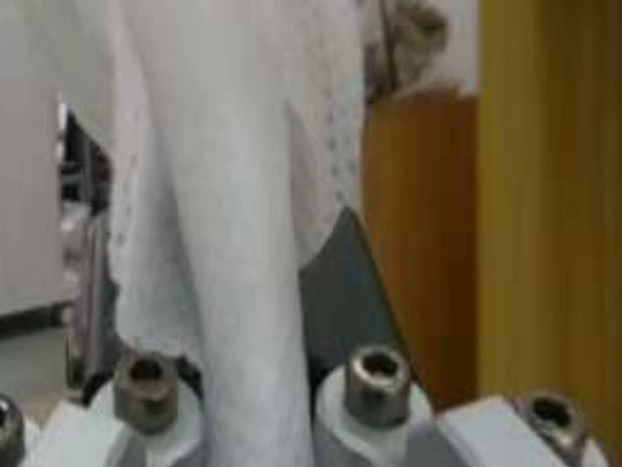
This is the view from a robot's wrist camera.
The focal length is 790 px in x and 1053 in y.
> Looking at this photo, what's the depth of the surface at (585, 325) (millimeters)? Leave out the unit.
1081
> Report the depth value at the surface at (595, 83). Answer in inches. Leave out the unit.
42.2
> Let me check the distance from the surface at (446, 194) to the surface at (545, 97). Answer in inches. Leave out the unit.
7.1
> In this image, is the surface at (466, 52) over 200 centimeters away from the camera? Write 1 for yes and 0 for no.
0
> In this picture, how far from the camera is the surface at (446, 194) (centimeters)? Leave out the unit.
115.4
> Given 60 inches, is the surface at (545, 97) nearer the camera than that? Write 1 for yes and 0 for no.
1
